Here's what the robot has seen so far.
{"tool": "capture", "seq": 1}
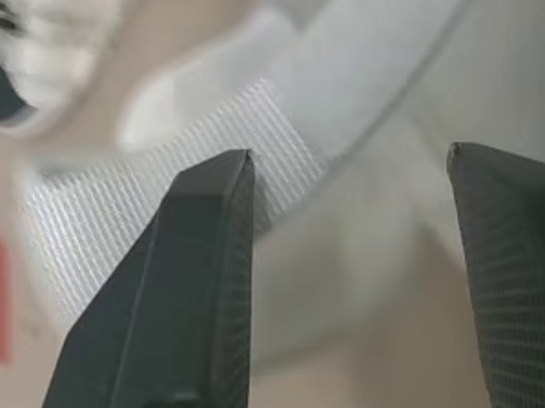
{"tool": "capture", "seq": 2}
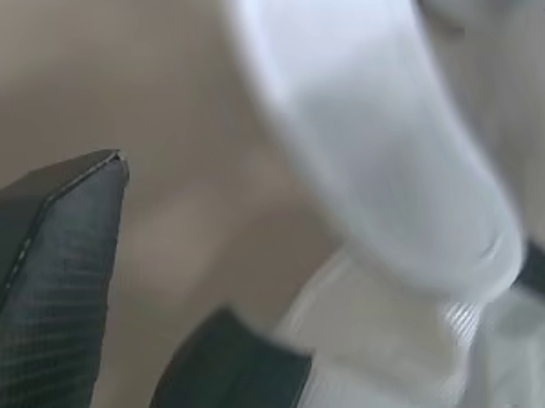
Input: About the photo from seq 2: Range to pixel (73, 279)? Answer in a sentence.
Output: Its depth is about 83 mm.
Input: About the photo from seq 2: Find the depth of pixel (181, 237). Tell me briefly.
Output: 156 mm or so.
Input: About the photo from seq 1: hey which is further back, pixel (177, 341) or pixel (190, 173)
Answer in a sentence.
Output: I'd go with pixel (190, 173).
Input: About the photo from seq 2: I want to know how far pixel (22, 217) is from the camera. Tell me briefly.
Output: 74 mm from the camera.
